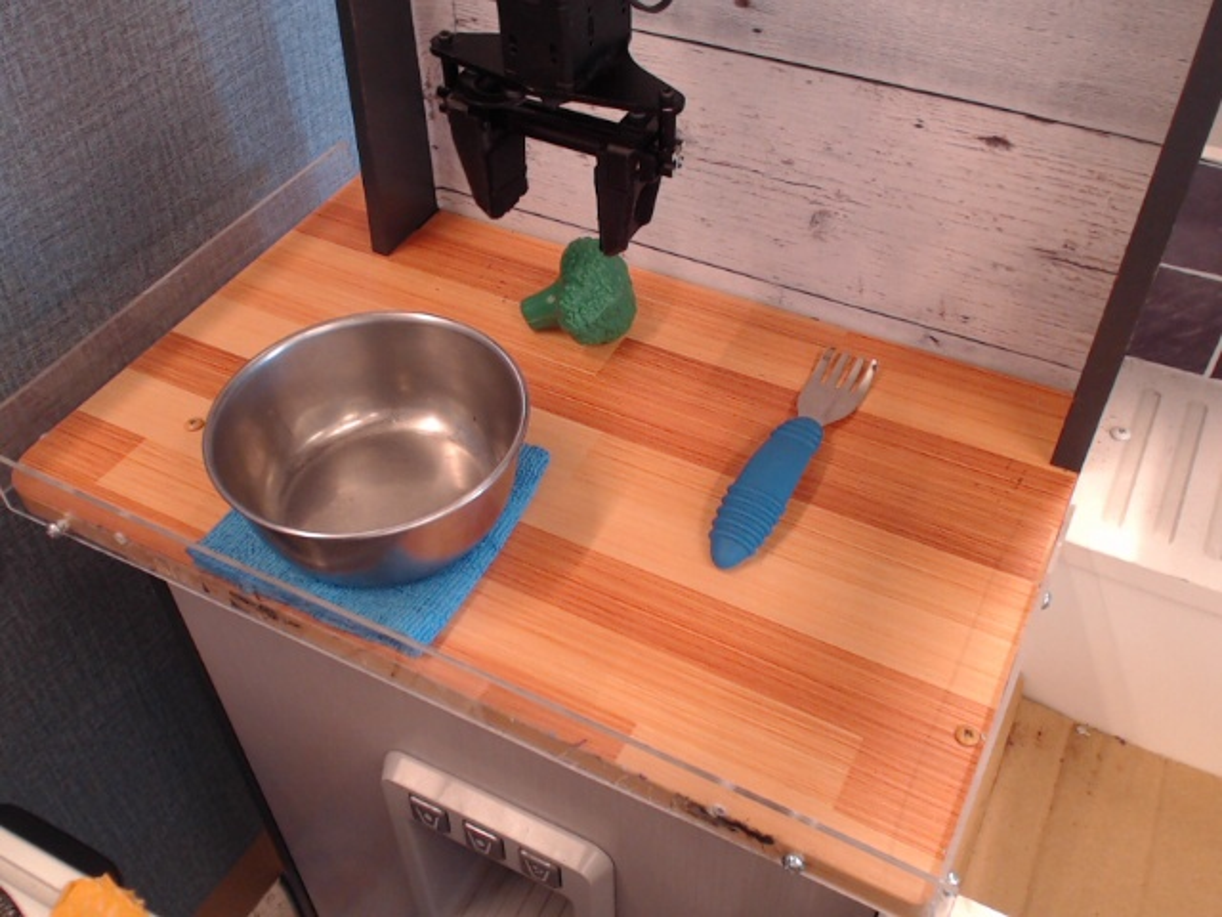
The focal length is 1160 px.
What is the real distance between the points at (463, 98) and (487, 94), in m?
0.012
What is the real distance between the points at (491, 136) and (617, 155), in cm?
6.3
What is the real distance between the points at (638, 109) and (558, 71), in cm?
3.1
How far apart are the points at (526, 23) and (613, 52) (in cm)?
4.2
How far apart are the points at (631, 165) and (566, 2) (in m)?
0.058
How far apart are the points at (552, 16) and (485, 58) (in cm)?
4.6
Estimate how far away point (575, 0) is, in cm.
38.7
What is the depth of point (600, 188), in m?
0.423
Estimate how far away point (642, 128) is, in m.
0.408
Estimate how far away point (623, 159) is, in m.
0.408
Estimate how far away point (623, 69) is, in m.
0.415
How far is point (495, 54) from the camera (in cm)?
42.5
